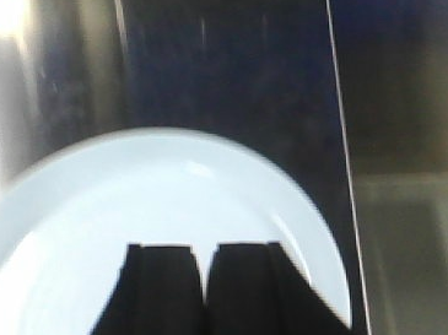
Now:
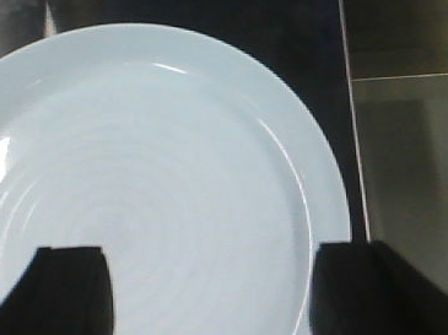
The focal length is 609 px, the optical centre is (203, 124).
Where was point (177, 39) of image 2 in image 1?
[202, 146]
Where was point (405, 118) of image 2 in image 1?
[417, 220]
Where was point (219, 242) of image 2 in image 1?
hidden
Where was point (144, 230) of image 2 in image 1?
hidden
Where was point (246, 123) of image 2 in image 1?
[261, 219]
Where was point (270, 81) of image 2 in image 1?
[282, 183]
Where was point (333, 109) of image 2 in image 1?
[336, 209]
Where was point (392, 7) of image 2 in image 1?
[397, 114]
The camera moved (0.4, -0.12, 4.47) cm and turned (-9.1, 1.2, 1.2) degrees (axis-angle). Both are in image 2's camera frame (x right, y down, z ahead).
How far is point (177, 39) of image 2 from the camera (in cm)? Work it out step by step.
Match in image 1: (202, 146)
Lens distortion: small
Corrected for the turn = (202, 146) rotated by (9.1, -1.2, -1.2) degrees = (189, 49)
Disparity in x = 189 - 177 = 12 px
Pixels from centre = 189 - 203 = -14 px
Depth = (focal length × move right - pixels from centre × move ahead) / disparity = (609 × 0.4 - (-14) × 4.47) / 12 = (243.6 - (-62.58)) / 12 = 306.18 / 12 = 25.5 cm
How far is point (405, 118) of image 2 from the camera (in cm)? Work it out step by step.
Match in image 1: (417, 220)
Lens distortion: small
Corrected for the turn = (417, 220) rotated by (9.1, -1.2, -1.2) degrees = (401, 118)
Disparity in x = 401 - 405 = -4 px, too small to triangulate
Depth by eye ≈ 118.4 cm
